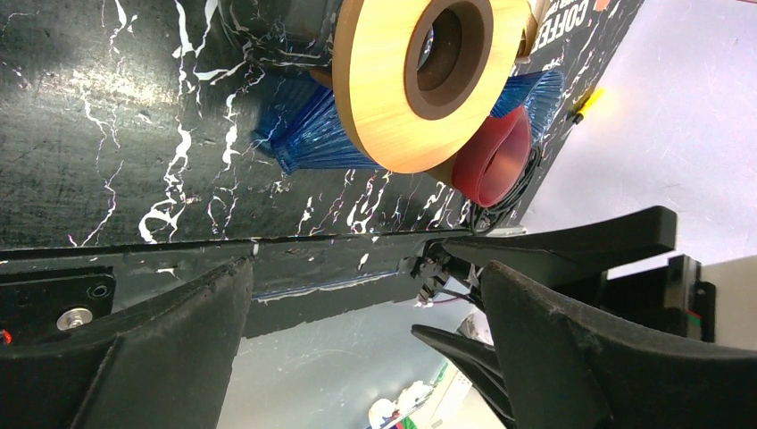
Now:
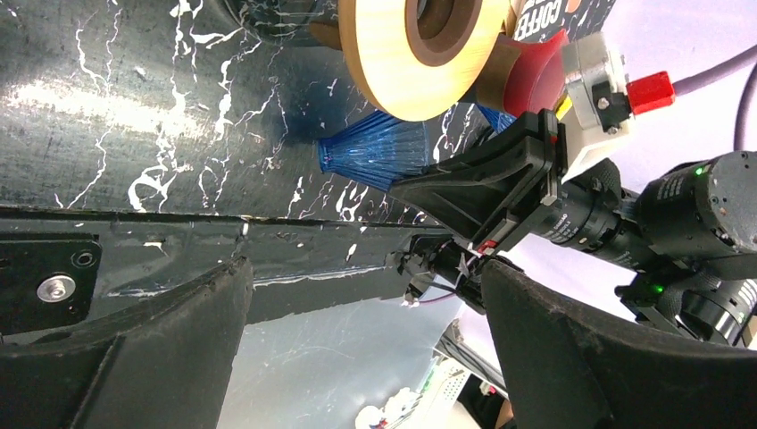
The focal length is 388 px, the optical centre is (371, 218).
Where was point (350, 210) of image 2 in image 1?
[361, 223]
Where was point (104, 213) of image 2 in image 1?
[117, 247]
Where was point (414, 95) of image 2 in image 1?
[416, 149]
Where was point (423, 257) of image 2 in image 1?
[437, 261]
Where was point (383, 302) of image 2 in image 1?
[396, 305]
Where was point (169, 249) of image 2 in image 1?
[181, 274]
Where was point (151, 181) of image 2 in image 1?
[160, 215]
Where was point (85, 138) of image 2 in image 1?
[94, 182]
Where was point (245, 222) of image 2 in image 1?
[255, 244]
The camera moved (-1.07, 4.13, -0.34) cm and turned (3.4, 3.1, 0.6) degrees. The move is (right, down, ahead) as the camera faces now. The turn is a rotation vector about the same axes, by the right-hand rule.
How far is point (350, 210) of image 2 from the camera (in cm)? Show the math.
In image 1: (361, 223)
Lens distortion: small
With the camera's turn undone = (361, 223) rotated by (-3.4, -3.1, -0.6) degrees = (340, 246)
Parallax in y = 246 − 210 = 36 px
Pixels from centre = 246 − 218 = 28 px
Depth = (focal length × move down − pixels from centre × move ahead) ÷ parallax = (388 × 4.13 − 28 × (-0.34)) ÷ 36 = (1602.44 − (-9.52)) ÷ 36 = 1611.96 ÷ 36 = 44.8 cm
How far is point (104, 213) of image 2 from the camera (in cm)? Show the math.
In image 1: (117, 247)
Lens distortion: small
With the camera's turn undone = (117, 247) rotated by (-3.4, -3.1, -0.6) degrees = (85, 275)
Parallax in y = 275 − 213 = 62 px
Pixels from centre = 275 − 218 = 57 px
Depth = (focal length × move down − pixels from centre × move ahead) ÷ parallax = (388 × 4.13 − 57 × (-0.34)) ÷ 62 = (1602.44 − (-19.38)) ÷ 62 = 1621.82 ÷ 62 = 26.2 cm
